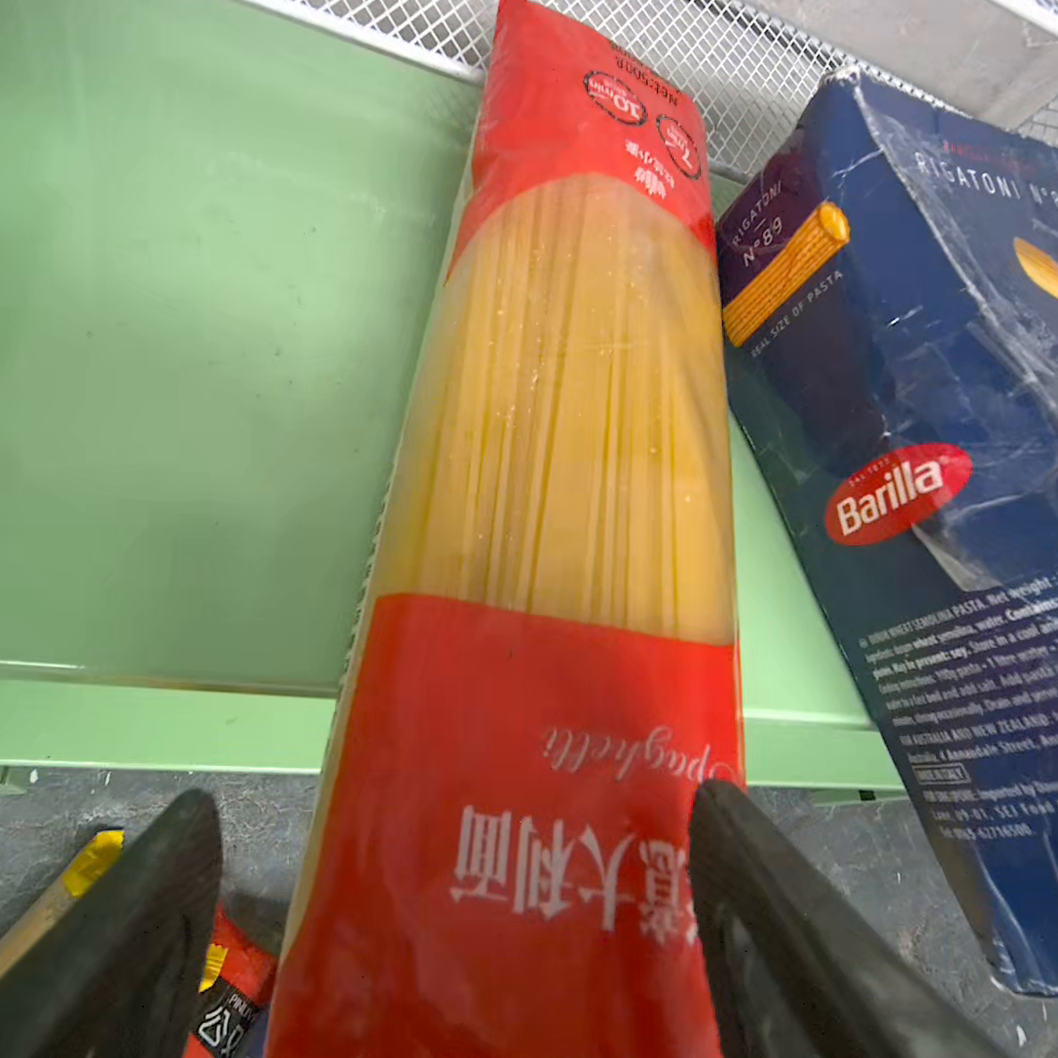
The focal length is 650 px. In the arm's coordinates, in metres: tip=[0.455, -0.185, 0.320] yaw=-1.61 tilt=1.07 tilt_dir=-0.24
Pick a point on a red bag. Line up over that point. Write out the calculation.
Red bag: pixel (567, 386)
Where the gripper would land: (453, 833)
Gap right in the picture: about 0.022 m
Gap up in the picture: about 0.075 m
Picture right, in the arm's axes = (cos(yaw), sin(yaw)) = (cos(-1.61), sin(-1.61)) = (-0.039, -0.999)
Picture up, in the arm's axes = (-sin(yaw), cos(yaw)) = (0.999, -0.039)
Move = gap right * picture right + gap up * picture up = 0.022 * (-0.039, -0.999) + 0.075 * (0.999, -0.039) = (0.074, -0.025) m
Target = tip + move = (0.455, -0.185) + (0.074, -0.025) = (0.529, -0.210) m
Length of the move = sqrt(0.074^2 + (-0.025)^2) = 0.078 m
Lined up before moving (within 0.02 m)? 0.078 >= 0.02, so no
